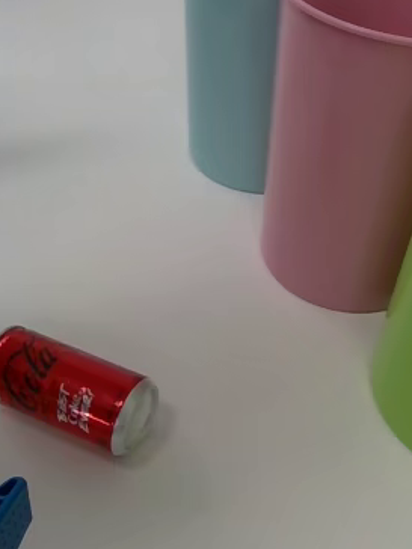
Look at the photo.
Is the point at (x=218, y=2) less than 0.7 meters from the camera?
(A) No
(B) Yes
B
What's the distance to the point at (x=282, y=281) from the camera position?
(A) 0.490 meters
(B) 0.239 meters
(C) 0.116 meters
A
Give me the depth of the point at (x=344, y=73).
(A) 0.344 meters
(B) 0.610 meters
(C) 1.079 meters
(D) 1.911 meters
A
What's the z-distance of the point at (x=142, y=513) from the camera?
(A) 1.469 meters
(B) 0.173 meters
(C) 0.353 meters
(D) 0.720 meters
C
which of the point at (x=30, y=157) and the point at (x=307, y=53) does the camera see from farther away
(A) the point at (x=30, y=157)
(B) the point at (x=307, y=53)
A
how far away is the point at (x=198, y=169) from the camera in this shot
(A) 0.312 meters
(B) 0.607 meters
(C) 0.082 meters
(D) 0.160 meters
B
